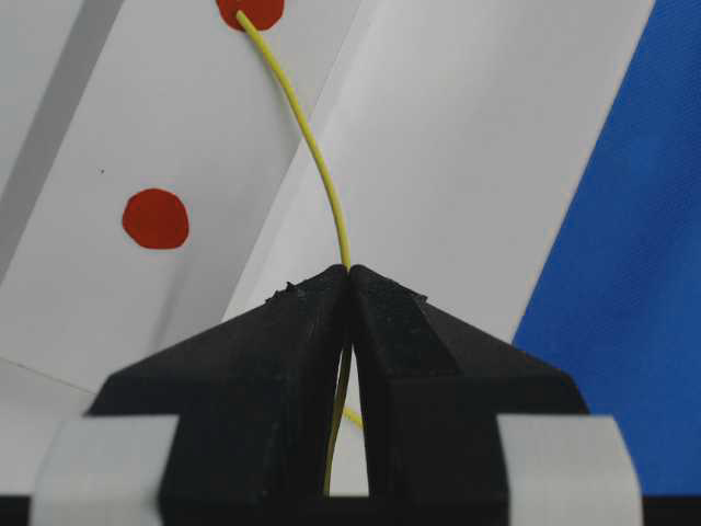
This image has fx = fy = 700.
### For this image, determine the depth of the point at (644,278).
A: 234 millimeters
B: 348 millimeters
A: 234 millimeters

### Between the point at (170,150) and the point at (300,293), which is further from where the shot was taken?
A: the point at (300,293)
B: the point at (170,150)
B: the point at (170,150)

### depth from camera for the point at (160,247)
A: 180 millimeters
B: 21 millimeters
C: 44 millimeters
D: 89 millimeters
A: 180 millimeters

### Are the camera and the point at (161,380) separated by more than 42 millimeters?
A: No
B: Yes
B: Yes

### Give me the range from the camera to the point at (515,279).
A: 356 millimeters
B: 215 millimeters
B: 215 millimeters

### Depth reading at the point at (444,308)?
A: 212 millimeters
B: 443 millimeters
C: 306 millimeters
D: 641 millimeters
A: 212 millimeters

### Find the real distance, not the image one, between the point at (644,278) and the point at (160,247).
A: 606 millimeters
B: 158 millimeters
C: 310 millimeters
B: 158 millimeters

